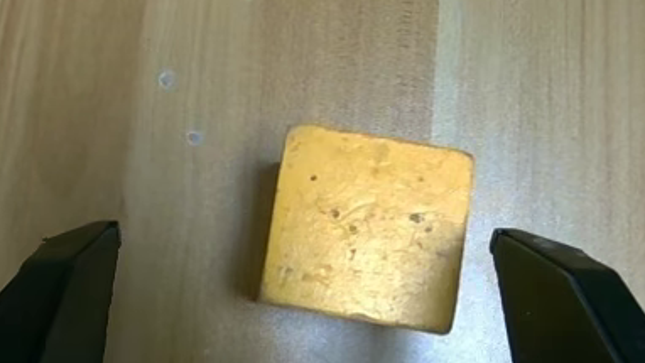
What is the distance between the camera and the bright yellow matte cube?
13.2 centimeters or so.
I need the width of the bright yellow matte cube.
3.8 centimeters
